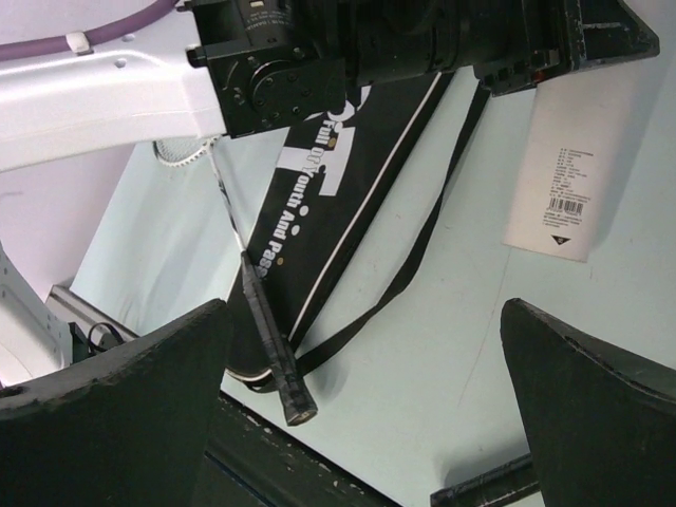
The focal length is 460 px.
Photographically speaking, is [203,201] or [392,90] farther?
[203,201]

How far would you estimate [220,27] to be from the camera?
24.7 cm

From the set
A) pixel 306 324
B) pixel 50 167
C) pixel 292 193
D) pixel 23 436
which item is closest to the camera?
pixel 23 436

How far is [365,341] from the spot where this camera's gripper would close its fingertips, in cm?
29.7

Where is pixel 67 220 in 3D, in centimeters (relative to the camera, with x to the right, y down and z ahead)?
(-45.4, -5.6, 78.9)

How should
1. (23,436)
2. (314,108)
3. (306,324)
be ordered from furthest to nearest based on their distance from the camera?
(306,324)
(314,108)
(23,436)

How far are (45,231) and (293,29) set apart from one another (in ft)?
2.302

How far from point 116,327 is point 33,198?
0.268 meters

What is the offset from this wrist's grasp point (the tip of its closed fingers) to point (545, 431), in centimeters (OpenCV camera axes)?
(4.3, 2.6, -4.0)

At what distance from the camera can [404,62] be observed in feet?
0.897

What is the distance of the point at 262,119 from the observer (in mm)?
267

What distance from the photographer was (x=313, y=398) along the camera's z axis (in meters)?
0.452

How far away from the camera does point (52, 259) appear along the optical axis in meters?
0.792

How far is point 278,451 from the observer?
17.94 inches

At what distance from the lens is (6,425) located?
6.1 cm

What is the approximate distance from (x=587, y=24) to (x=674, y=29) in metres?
0.168

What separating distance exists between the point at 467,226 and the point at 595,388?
1.119 feet

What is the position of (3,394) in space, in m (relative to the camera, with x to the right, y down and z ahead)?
(-0.056, 0.024, 0.079)

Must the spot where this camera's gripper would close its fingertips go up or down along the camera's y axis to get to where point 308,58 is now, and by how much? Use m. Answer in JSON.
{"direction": "up", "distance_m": 0.126}

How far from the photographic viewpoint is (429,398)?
38.8cm

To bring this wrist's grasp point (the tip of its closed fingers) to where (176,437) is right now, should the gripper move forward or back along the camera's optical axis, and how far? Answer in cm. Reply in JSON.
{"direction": "back", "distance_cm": 3.9}

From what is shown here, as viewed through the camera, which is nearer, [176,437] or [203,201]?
[176,437]

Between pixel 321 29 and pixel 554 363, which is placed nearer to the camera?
pixel 554 363

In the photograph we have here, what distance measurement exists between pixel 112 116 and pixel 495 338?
12.40 inches

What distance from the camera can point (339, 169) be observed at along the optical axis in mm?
507

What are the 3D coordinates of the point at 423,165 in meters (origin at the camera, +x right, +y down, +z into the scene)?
(0.087, -0.090, 0.460)

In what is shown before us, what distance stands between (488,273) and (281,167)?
287 mm
